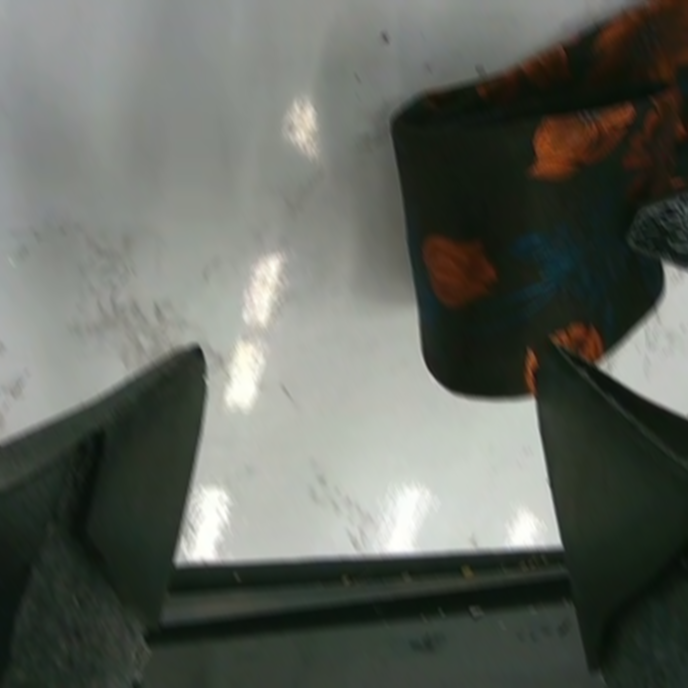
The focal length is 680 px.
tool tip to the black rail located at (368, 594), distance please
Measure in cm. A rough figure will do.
14
